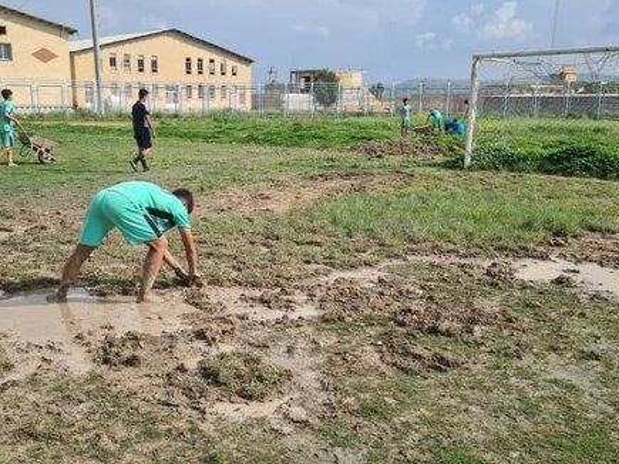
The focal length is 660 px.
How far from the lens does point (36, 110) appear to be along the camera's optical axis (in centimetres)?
4256

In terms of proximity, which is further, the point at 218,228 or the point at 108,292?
the point at 218,228

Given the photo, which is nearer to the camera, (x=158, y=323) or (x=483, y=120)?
(x=158, y=323)

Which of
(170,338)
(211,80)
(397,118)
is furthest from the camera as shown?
(211,80)

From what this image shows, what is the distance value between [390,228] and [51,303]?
448cm

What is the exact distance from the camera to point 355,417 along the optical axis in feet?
12.7

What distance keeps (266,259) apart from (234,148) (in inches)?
560

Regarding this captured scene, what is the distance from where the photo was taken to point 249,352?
4.78 metres

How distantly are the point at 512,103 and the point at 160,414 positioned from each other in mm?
16350

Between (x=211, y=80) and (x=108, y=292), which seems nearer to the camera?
(x=108, y=292)

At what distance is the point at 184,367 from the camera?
4.43 m

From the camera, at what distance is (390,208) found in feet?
32.5

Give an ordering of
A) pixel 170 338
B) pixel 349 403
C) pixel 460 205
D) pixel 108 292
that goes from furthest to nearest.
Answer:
1. pixel 460 205
2. pixel 108 292
3. pixel 170 338
4. pixel 349 403

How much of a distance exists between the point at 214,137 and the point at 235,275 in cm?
1919

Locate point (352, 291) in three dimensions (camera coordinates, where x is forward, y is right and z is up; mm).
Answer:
(6230, 402, -558)

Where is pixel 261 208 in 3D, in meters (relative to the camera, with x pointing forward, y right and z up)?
(10.05, -0.74, 0.36)

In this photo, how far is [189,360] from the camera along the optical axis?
15.1 feet

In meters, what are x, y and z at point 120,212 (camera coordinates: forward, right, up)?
(5.39, -1.56, 0.16)

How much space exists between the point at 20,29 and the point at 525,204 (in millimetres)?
44137

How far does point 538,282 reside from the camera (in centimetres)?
679

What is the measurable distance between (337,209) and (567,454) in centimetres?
632

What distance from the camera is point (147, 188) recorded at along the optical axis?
5.59m

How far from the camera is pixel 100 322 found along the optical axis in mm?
5323
